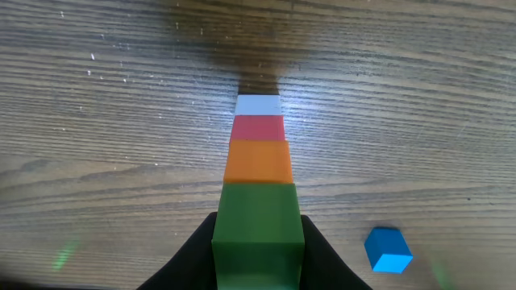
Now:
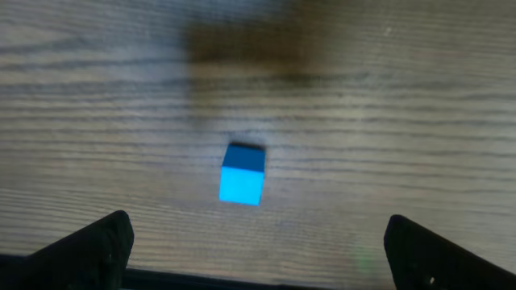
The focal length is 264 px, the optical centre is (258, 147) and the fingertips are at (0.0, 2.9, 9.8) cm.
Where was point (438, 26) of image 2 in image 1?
out of view
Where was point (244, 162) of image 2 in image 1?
[390, 243]
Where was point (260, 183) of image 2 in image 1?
[408, 261]
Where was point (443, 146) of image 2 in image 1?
out of view
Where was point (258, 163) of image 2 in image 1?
[401, 243]
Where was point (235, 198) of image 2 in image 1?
[385, 270]
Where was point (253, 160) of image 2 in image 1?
[396, 240]
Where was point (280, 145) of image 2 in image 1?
[412, 226]
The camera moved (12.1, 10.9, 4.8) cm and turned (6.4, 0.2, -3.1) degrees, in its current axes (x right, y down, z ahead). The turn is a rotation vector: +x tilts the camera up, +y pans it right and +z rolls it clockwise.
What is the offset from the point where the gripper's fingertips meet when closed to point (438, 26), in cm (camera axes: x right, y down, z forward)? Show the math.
Same point in image 1: out of view, so can't triangulate
Depth by eye: about 14.3 cm
Right of the camera: about 9.9 cm
Down from the camera: about -6.6 cm
Offset = (right, down, depth) - fingertips = (9.9, -6.6, 14.3) - (0.0, 2.9, 9.8) = (9.9, -9.5, 4.5) cm
Between the fingers? no
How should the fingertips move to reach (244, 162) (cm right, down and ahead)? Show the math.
Same point in image 1: (390, 243)
Lens distortion: small
Corrected for the turn = (390, 243) rotated by (-6.4, -0.2, 3.1) degrees = (389, 285)
Disparity in x = 389 - 244 = 145 px
Pixels from centre = 389 - 258 = 131 px
Depth = (focal length * move right - pixels from centre * move ahead) / disparity = (264 * 12.1 - 131 * 4.8) / 145 = (3194.4 - 628.8) / 145 = 2565.6 / 145 = 17.7 cm
Right of the camera = (x - centre x) * depth / focal length = (244 - 258) * 17.7 / 264 = -0.9 cm
Down from the camera = (y - centre y) * depth / focal length = (162 - 147) * 17.7 / 264 = 1.0 cm
Offset = (right, down, depth) - fingertips = (-0.9, 1.0, 17.7) - (0.0, 2.9, 9.8) = (-0.9, -1.9, 7.9) cm
Between the fingers? no
